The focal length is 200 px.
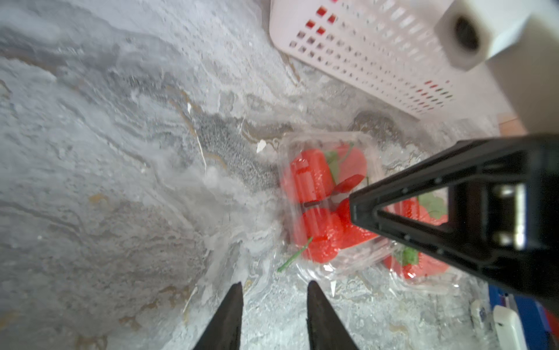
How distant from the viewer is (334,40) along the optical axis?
16.4 centimetres

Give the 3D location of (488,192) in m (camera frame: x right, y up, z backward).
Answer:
(0.099, -0.006, -0.090)

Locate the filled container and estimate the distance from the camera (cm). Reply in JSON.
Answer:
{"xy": [314, 181], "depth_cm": 14.6}

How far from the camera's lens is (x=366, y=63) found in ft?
0.614

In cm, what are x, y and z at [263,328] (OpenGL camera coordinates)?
(-0.8, -10.2, -14.2)

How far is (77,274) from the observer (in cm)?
10.5

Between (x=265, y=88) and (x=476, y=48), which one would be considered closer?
(x=476, y=48)

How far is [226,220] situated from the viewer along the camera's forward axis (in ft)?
0.475

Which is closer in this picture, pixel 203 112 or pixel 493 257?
pixel 493 257

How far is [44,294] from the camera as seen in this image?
0.099 meters

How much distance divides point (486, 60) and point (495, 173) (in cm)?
5.2

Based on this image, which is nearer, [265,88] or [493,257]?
[493,257]

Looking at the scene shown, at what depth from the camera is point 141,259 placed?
119mm

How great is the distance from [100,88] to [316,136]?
0.552ft

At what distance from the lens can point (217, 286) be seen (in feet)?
0.440

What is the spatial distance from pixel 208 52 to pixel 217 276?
165mm

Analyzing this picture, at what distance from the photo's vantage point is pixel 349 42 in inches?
6.44

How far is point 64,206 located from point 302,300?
167 millimetres
